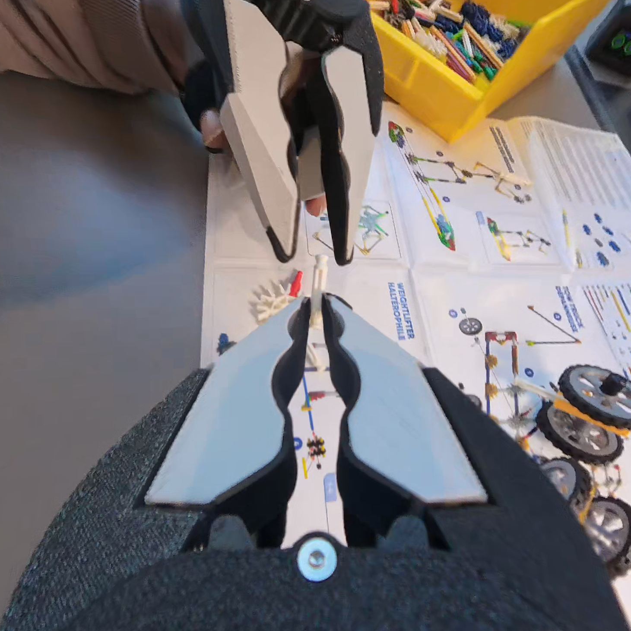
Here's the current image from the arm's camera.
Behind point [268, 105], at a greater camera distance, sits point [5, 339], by 1.6 in.
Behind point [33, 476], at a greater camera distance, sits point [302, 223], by 3.8 in.
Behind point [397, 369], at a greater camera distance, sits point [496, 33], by 12.6 in.
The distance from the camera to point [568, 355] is 9.8 in.
